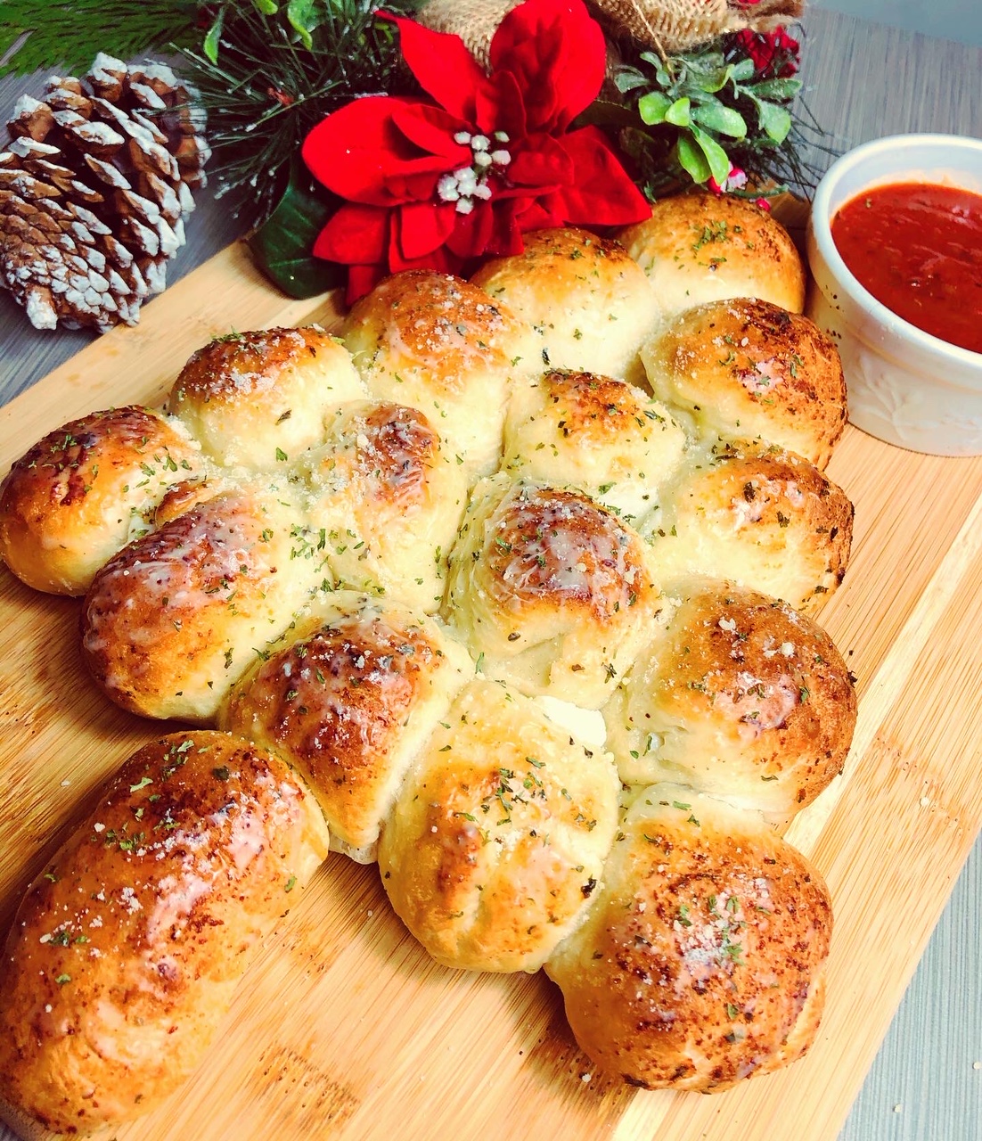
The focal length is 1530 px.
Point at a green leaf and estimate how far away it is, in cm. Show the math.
Location: (297, 239)
Edges: (296, 296), (298, 160)
Size in pixels = √((298 − 296)² + (296 − 160)²) = 136 px
Real size ≈ 4.6 cm
Distance = focal length × real size ÷ size in pixels = 1530 × 4.6 ÷ 136 = 51.7 cm
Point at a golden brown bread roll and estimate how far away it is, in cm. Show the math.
Location: (696, 948)
Edges: (666, 1085), (728, 805)
Size in pixels = √((728 − 666)² + (1085 − 805)²) = 287 px
Real size ≈ 7.4 cm
Distance = focal length × real size ÷ size in pixels = 1530 × 7.4 ÷ 287 = 39.4 cm
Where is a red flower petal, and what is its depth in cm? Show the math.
Location: (367, 153)
Edges: (306, 135), (441, 172)
Size in pixels = √((441 − 306)² + (172 − 135)²) = 140 px
Real size ≈ 4.6 cm
Distance = focal length × real size ÷ size in pixels = 1530 × 4.6 ÷ 140 = 50.3 cm
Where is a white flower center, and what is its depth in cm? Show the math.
Location: (476, 172)
Edges: (454, 202), (498, 131)
Size in pixels = √((498 − 454)² + (202 − 131)²) = 84 px
Real size ≈ 2.7 cm
Distance = focal length × real size ÷ size in pixels = 1530 × 2.7 ÷ 84 = 49.2 cm
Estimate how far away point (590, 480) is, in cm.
44.8
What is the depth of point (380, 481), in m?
0.431
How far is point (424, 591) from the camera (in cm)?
43.8
